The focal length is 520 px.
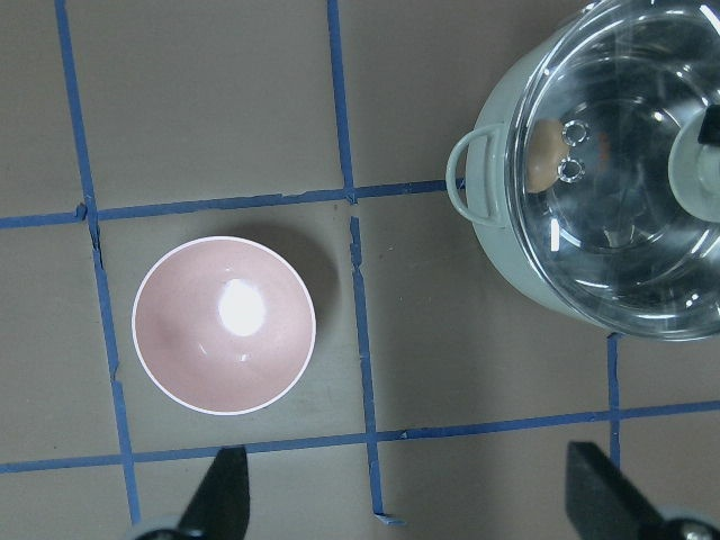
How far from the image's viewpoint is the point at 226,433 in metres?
0.507

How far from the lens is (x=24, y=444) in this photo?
504 mm

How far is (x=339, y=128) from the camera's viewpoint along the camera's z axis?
473mm

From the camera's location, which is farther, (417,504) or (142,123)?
(417,504)

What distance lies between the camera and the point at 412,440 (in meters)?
0.511

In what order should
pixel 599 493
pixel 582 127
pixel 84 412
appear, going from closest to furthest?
1. pixel 599 493
2. pixel 582 127
3. pixel 84 412

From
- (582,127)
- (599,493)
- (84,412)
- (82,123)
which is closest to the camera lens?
(599,493)

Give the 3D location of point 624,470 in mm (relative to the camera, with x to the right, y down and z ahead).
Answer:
(261, 198, 518)

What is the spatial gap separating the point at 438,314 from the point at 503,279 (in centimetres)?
7.0

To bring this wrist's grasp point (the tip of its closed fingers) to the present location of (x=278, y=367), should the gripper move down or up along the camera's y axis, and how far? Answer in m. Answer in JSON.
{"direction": "down", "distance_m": 0.027}

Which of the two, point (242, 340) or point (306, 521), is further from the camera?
point (306, 521)

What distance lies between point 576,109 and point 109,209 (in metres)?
0.419

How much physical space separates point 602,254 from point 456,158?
0.173 m

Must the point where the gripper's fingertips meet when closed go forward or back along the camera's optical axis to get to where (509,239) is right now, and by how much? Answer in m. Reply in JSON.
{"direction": "forward", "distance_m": 0.209}

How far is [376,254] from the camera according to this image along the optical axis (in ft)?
1.600

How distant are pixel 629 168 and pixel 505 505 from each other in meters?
0.342

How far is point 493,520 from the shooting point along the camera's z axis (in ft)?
1.715

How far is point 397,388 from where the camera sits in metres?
0.504

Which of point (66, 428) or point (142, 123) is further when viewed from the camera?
point (66, 428)

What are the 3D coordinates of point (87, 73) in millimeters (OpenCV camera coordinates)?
(-245, -176, 462)

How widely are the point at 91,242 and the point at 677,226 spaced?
1.703 ft

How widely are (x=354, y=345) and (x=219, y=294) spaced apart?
135mm

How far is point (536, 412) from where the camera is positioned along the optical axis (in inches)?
20.07

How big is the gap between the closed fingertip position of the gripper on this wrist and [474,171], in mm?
286

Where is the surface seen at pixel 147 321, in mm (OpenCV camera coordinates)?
(-179, 41, 436)

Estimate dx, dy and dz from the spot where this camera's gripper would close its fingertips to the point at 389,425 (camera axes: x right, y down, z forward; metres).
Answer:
(0.014, 0.092, 0.348)

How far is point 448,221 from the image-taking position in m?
0.484
